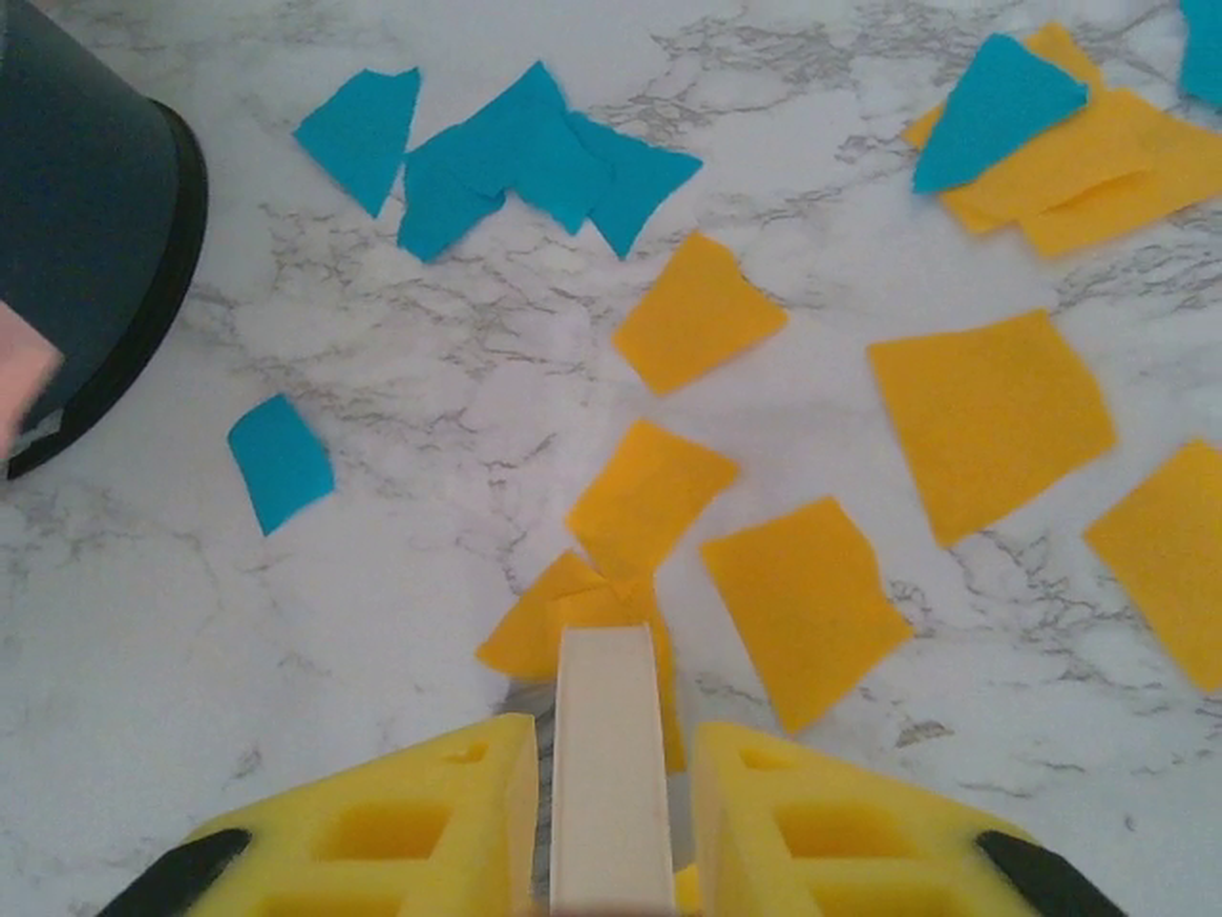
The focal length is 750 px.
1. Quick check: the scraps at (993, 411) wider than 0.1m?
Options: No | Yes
No
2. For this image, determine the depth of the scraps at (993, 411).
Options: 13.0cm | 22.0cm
22.0cm
